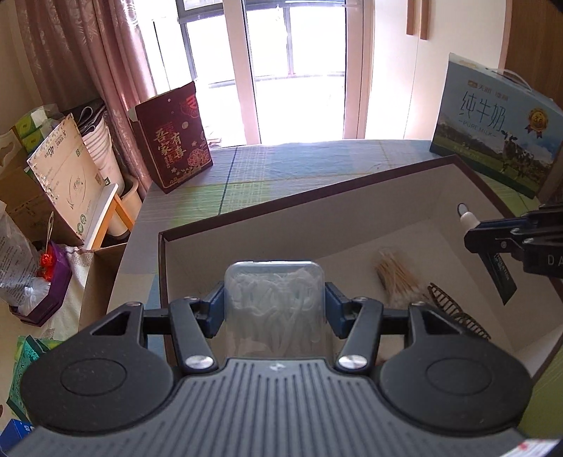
Measure the spot at (407,25) to the spot at (388,347), straight line.
[A] 1648 mm [B] 2807 mm [C] 968 mm
Answer: C
The spot at (296,230) is how far from the camera?
[A] 264 mm [B] 129 mm
Answer: A
the camera and the spot at (304,103) less than 800 mm apart?
[A] Yes [B] No
Answer: B
